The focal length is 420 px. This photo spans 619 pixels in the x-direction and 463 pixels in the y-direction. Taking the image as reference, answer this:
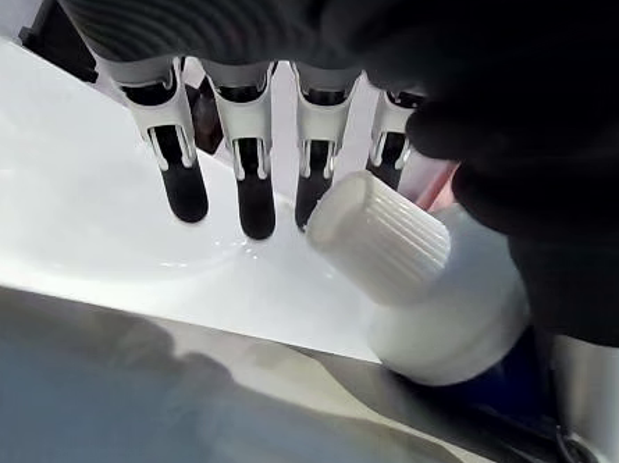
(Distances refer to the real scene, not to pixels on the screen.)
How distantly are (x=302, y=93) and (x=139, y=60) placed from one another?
61 millimetres

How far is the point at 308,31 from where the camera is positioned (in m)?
0.061

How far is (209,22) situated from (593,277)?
0.070 metres

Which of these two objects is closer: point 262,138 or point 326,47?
point 326,47

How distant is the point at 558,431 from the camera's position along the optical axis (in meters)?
0.100

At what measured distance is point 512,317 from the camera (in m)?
0.106

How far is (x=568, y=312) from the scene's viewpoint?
0.229 ft

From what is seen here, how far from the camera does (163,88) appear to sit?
11.5 centimetres

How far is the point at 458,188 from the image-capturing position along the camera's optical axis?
0.231 feet

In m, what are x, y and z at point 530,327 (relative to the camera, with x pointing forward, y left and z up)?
(0.097, -0.053, -0.023)

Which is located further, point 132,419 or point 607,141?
point 132,419

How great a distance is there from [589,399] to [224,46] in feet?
0.316

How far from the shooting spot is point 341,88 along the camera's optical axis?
0.413ft

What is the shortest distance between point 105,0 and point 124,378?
6.9cm

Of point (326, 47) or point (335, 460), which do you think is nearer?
point (326, 47)

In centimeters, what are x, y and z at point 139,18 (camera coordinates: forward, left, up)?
(6.6, 2.5, 3.2)

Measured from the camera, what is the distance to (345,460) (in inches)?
3.76
